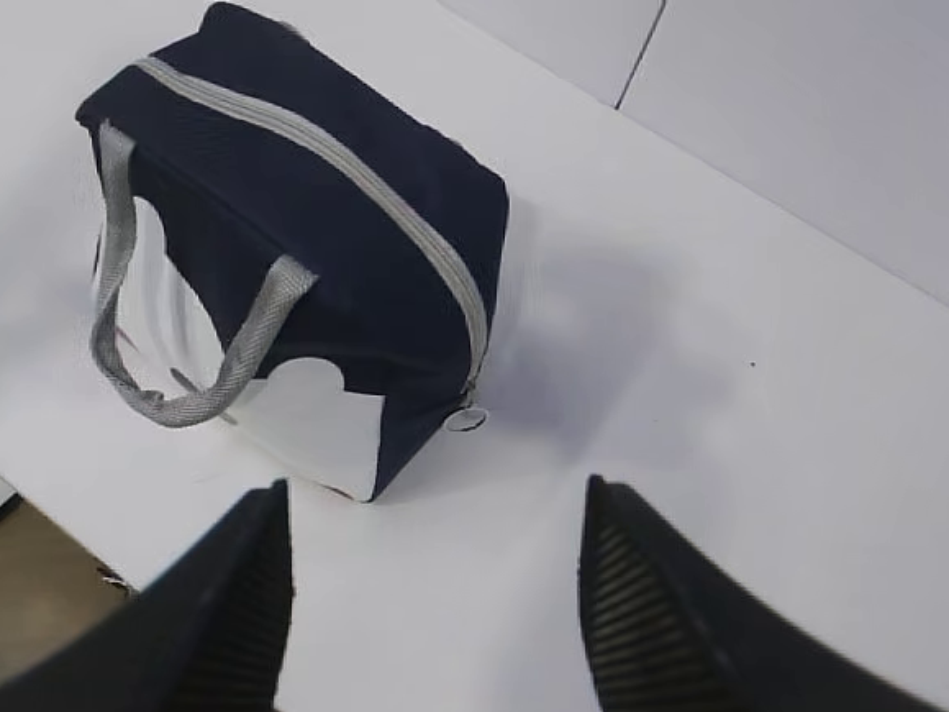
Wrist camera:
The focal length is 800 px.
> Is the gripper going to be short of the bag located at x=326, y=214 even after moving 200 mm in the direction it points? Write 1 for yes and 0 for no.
1
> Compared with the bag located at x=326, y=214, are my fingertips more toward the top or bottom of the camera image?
bottom
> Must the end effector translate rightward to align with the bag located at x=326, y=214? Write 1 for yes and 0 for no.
0
